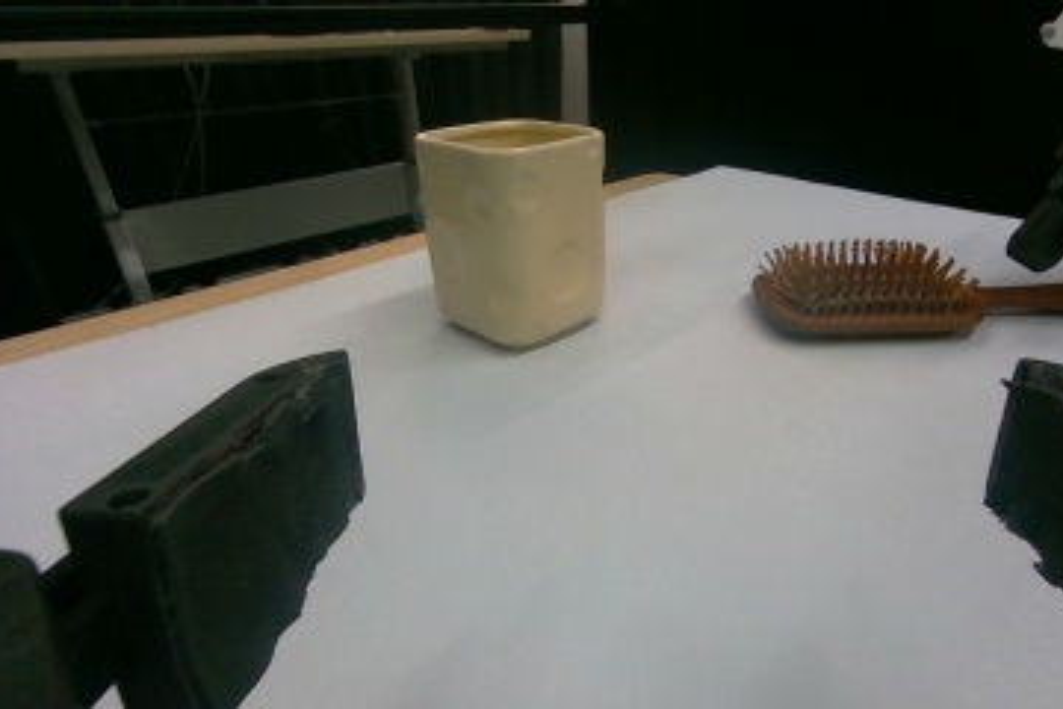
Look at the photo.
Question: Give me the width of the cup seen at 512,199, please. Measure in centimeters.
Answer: Maybe 9.8 centimeters.

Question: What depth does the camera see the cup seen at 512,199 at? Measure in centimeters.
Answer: 31.2 centimeters from the camera.

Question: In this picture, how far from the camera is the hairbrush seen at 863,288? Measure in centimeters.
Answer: It's 37.3 centimeters away.

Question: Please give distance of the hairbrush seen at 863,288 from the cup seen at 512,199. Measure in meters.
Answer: Around 0.208 meters, point to point.

